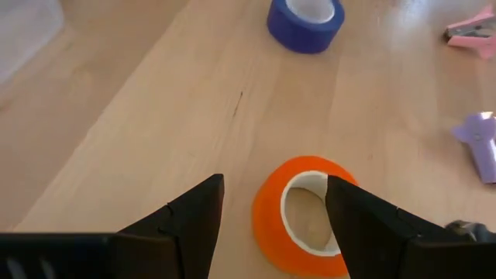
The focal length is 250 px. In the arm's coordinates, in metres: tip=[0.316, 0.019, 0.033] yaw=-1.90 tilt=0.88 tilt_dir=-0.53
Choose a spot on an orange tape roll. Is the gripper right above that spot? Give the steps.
Orange tape roll: pixel (304, 215)
Where the gripper would land: (252, 208)
Offset right in the image ≈ 0.031 m
Offset up in the image ≈ -0.002 m
Image right, in the arm's axes = (cos(yaw), sin(yaw)) = (cos(-1.90), sin(-1.90)) = (-0.323, -0.946)
Image up, in the arm's axes = (-sin(yaw), cos(yaw)) = (0.946, -0.323)
Move = offset right × image right + offset up × image up = 0.031 × (-0.323, -0.946) + (-0.002) × (0.946, -0.323) = (-0.012, -0.029) m
New position = tip + move = (0.316, 0.019) + (-0.012, -0.029) = (0.304, -0.010) m
Distance to move = √((-0.012)² + (-0.029)²) = 0.031 m
Lined up (within 0.02 m)? 0.031 ≥ 0.02, so no
